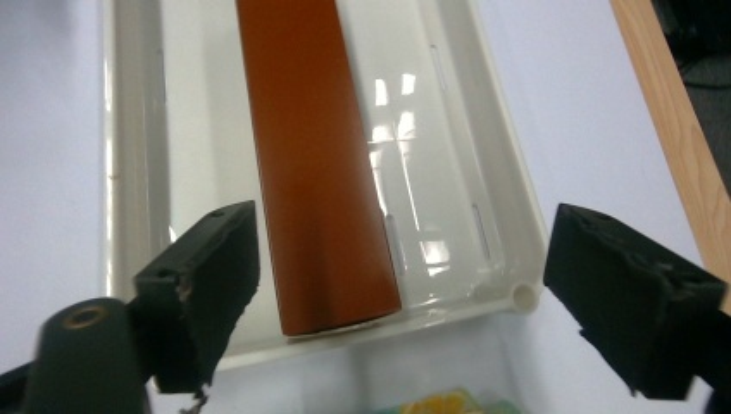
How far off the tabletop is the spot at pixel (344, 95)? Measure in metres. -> 0.059
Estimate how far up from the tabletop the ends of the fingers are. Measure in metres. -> 0.101
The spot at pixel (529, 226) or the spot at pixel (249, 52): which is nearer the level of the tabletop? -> spot at pixel (529, 226)
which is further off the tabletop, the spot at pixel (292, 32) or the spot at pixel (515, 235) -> spot at pixel (292, 32)
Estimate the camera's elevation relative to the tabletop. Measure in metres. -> 0.208
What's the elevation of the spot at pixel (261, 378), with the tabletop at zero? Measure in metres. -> 0.000
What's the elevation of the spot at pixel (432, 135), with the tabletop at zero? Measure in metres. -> 0.000
